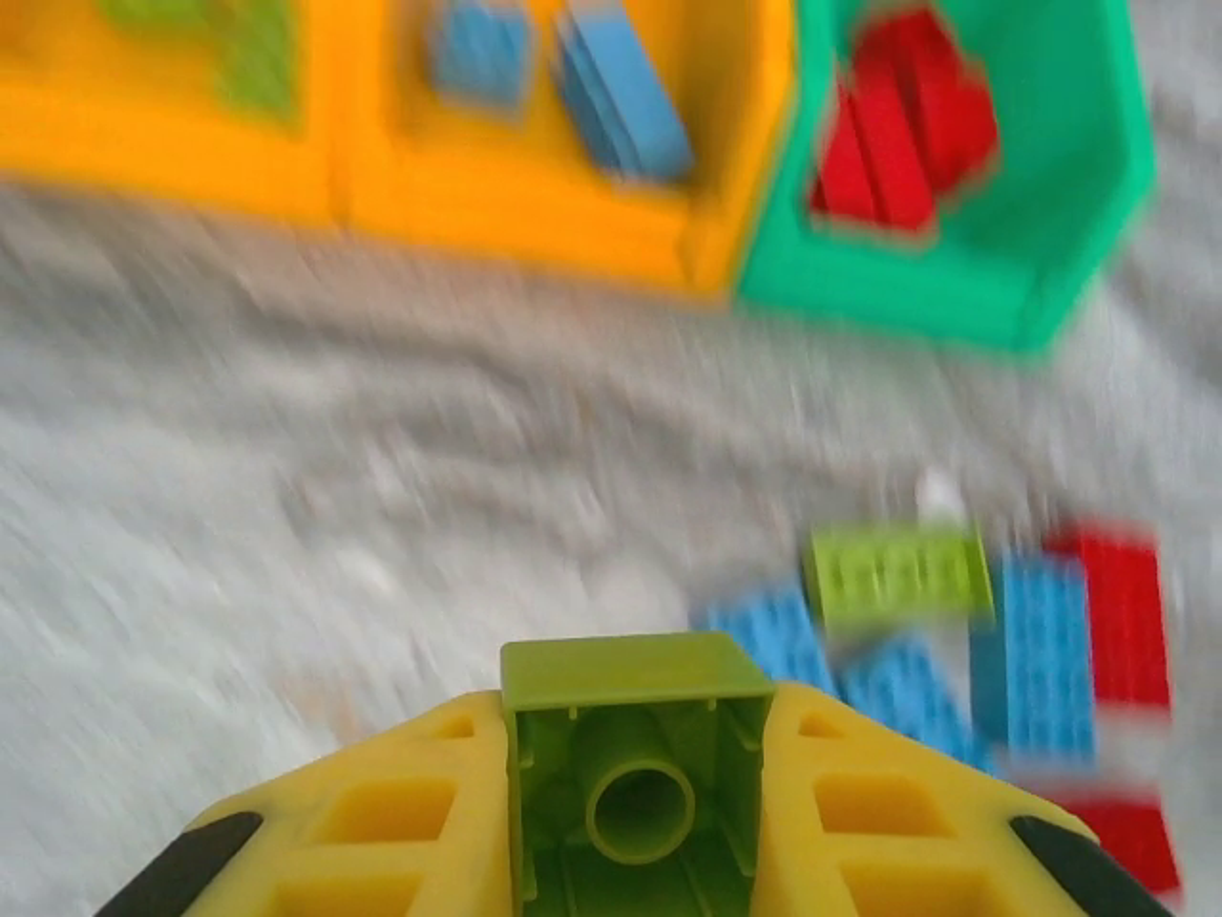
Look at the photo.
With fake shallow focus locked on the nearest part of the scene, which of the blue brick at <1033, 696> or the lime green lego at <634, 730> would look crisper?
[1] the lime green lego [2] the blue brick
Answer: 1
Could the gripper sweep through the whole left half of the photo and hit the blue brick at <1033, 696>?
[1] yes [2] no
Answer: 2
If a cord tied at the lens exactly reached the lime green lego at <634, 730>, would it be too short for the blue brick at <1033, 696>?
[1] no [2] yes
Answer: 2
